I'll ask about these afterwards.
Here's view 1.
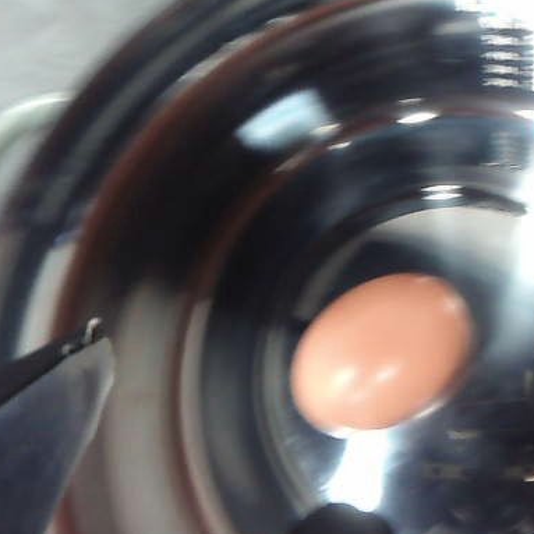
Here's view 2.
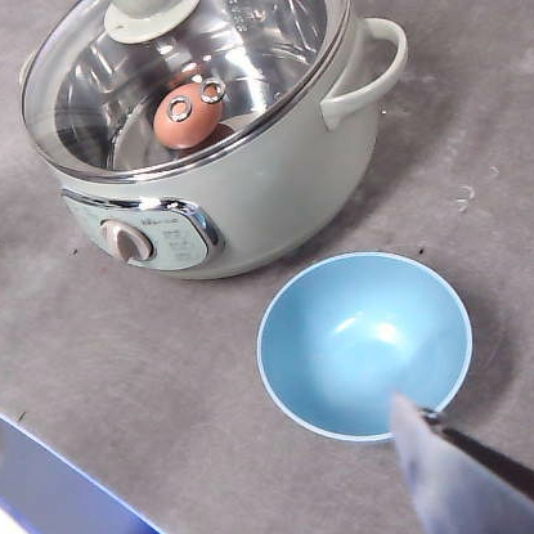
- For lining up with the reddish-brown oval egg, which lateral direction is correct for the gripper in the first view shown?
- Right
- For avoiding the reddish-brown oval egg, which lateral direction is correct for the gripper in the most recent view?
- Right
